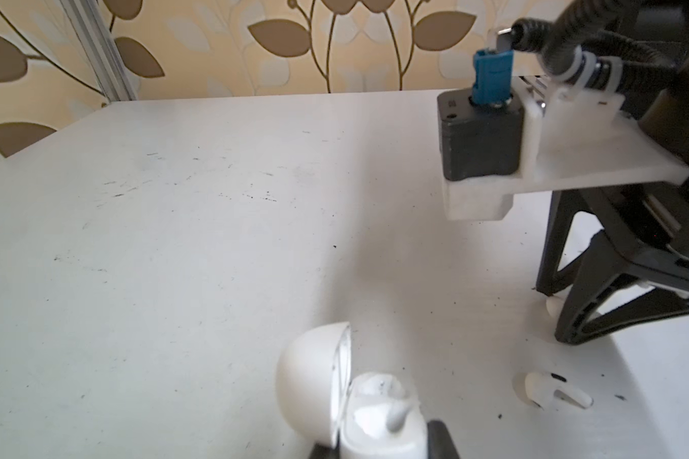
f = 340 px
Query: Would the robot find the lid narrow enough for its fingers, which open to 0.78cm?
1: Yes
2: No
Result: 2
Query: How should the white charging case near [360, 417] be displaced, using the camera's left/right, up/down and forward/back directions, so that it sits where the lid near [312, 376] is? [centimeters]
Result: 1.2cm to the left, then 0.7cm up, then 0.4cm forward
